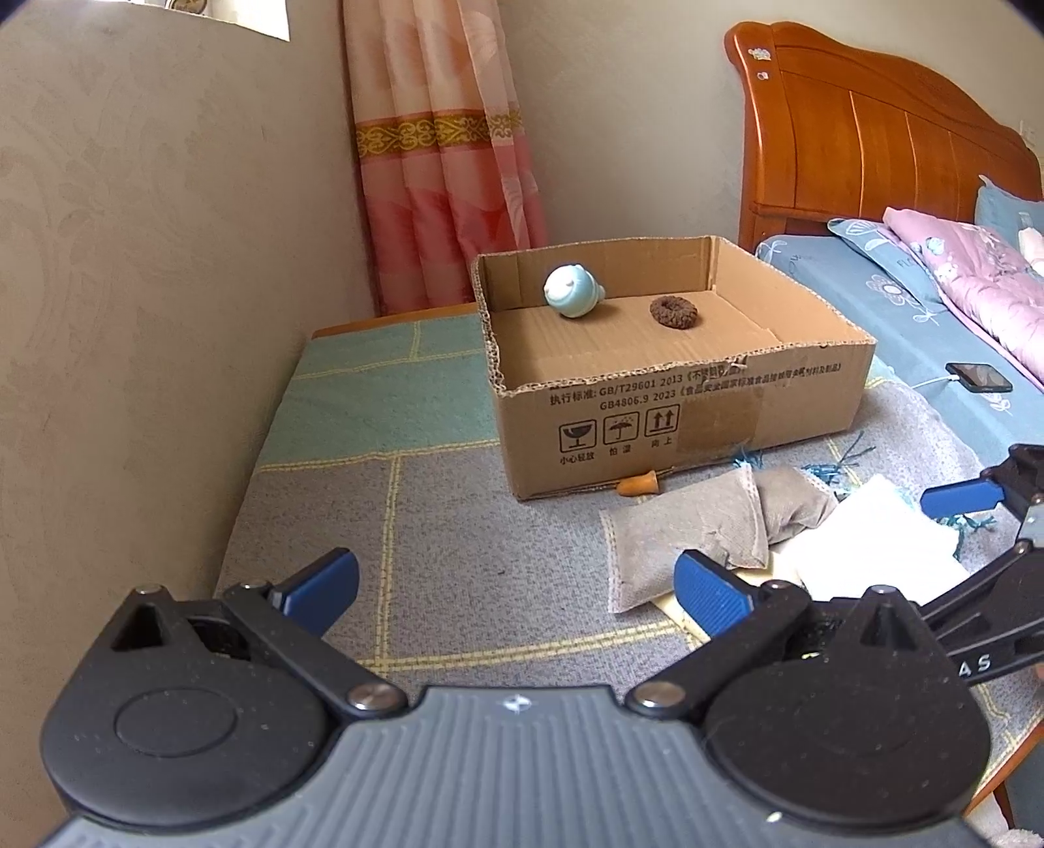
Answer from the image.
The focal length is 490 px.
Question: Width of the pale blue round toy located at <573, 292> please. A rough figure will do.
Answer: 5 centimetres

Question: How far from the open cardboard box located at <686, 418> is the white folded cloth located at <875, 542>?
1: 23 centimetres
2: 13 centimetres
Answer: 2

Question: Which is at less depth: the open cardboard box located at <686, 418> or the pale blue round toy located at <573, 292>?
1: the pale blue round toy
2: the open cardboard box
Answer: 2

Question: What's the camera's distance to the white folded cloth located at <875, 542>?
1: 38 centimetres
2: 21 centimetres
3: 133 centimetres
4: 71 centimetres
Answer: 2

